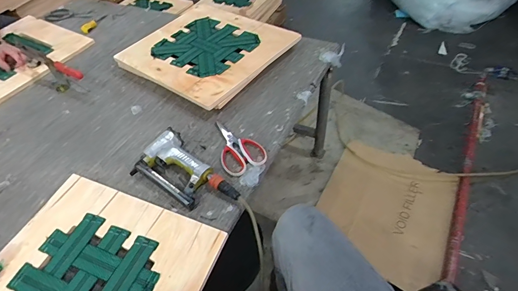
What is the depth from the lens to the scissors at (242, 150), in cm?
78.4
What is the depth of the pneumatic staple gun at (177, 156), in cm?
72.6
